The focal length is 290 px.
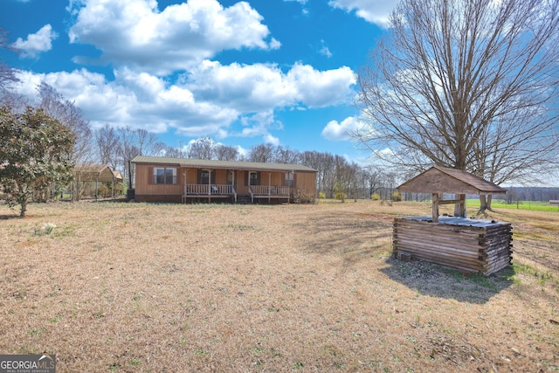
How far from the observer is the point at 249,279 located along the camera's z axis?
514 centimetres

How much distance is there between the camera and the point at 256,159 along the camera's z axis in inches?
1700

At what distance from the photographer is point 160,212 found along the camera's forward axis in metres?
13.8

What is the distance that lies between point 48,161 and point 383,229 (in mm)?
13756

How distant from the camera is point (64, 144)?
12430 mm

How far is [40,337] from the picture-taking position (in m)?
3.10

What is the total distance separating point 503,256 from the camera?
20.6ft

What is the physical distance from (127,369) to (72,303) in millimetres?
1907

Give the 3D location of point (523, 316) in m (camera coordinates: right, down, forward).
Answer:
(3.47, 1.85, 4.07)

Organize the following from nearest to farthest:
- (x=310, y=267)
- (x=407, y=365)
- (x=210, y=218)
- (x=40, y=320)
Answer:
(x=407, y=365) → (x=40, y=320) → (x=310, y=267) → (x=210, y=218)

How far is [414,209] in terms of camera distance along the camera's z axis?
21.6m

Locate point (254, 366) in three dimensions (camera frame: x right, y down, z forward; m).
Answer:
(-0.24, 1.73, 2.76)

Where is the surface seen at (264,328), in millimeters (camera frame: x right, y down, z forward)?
(-185, 1716, 3477)

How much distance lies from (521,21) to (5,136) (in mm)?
18389

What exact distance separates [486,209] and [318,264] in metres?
22.5

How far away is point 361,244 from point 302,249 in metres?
1.89

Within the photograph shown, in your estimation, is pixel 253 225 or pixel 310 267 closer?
pixel 310 267

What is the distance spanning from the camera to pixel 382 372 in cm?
273

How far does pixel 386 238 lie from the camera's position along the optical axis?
898 cm

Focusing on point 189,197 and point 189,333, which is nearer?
point 189,333

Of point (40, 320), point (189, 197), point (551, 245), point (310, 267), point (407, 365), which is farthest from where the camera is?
point (189, 197)

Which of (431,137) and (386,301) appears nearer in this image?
(386,301)

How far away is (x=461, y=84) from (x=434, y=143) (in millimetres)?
2160
